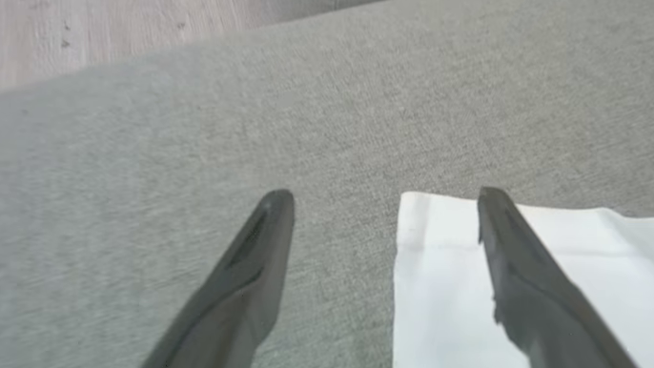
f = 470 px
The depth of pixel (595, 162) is 0.15 metres.
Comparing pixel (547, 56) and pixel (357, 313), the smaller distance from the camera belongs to pixel (357, 313).
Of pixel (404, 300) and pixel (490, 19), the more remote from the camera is pixel (490, 19).
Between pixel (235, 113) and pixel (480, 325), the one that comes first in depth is pixel (480, 325).
